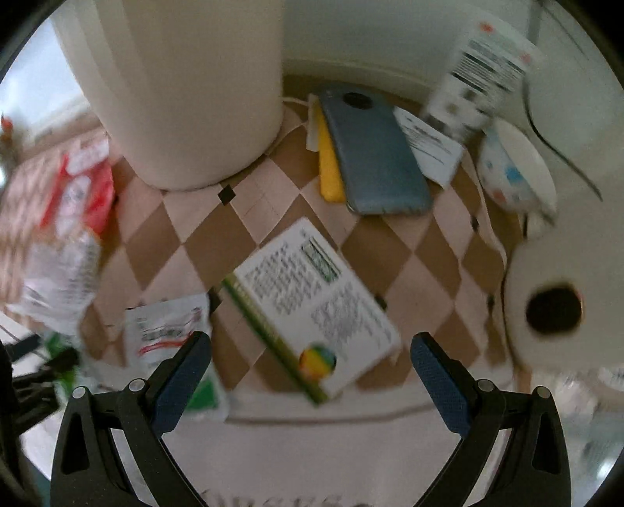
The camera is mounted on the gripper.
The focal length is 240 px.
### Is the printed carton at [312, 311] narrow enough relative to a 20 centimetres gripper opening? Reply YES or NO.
YES

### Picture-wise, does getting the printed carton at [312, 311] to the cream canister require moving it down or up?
up

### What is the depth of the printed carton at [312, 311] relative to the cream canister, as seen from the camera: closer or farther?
farther

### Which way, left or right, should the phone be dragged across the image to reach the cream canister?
left

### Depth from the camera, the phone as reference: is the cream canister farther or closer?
closer

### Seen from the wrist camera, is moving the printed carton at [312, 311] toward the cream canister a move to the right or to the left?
left

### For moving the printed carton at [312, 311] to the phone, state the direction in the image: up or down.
up

